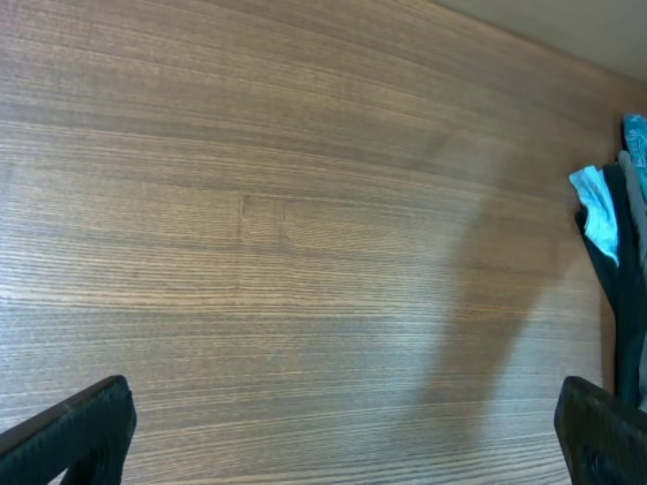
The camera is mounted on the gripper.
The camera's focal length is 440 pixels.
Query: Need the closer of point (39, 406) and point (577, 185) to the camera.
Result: point (39, 406)
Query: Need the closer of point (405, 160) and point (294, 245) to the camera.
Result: point (294, 245)
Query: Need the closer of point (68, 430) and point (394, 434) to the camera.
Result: point (68, 430)
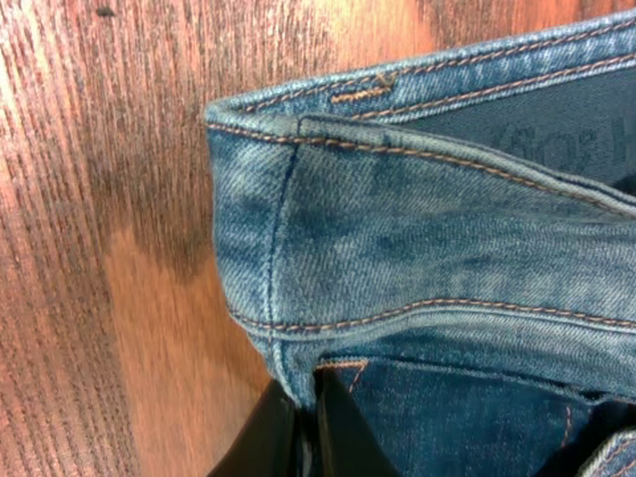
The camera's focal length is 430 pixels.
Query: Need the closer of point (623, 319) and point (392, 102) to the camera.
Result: point (392, 102)
